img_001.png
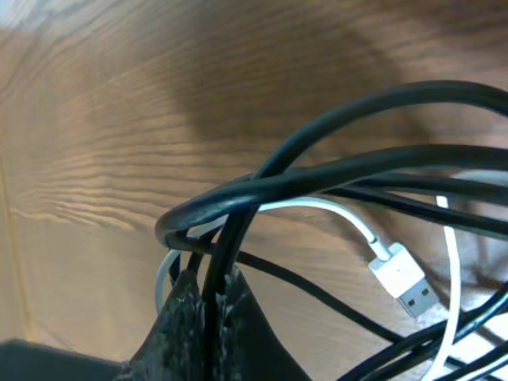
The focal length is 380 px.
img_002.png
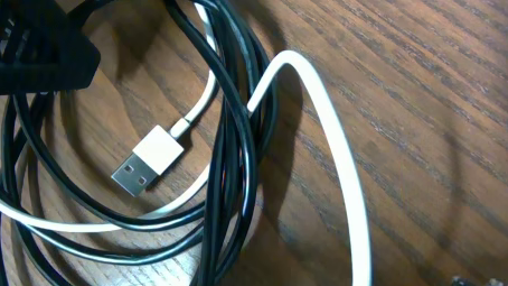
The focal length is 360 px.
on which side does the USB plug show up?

left

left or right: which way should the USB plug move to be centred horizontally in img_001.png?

left

